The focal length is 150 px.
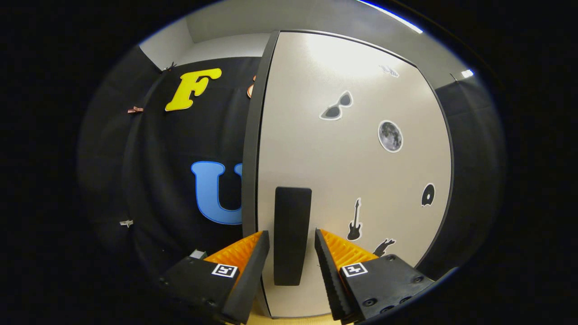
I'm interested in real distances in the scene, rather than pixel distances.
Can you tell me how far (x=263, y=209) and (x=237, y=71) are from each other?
0.764m

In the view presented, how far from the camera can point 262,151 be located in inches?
5.81

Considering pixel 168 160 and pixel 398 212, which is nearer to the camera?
pixel 398 212

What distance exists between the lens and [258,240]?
0.381 ft

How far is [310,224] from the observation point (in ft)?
0.492

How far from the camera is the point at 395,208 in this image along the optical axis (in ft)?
0.505

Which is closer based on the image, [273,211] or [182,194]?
[273,211]

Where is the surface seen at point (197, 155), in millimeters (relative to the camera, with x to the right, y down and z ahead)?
(-402, -65, 527)

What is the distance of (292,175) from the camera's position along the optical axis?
0.149 meters

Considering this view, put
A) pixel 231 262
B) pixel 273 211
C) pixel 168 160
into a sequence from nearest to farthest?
pixel 231 262 → pixel 273 211 → pixel 168 160

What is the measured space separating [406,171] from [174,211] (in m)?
0.820

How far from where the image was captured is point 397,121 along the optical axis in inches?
6.13

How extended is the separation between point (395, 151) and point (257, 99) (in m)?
0.183

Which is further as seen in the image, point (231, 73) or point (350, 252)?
point (231, 73)

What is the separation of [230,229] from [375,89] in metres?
0.699

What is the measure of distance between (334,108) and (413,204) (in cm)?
18.8

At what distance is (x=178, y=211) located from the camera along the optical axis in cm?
51.0

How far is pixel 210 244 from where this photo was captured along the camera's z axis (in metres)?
0.528

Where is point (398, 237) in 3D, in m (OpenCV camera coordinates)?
(0.157, 0.118, 0.154)

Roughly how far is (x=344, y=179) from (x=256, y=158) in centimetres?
9.5

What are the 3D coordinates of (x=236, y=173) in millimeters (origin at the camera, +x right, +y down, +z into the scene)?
(-224, 21, 556)

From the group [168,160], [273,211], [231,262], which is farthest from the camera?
[168,160]

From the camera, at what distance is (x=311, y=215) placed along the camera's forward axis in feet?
0.492
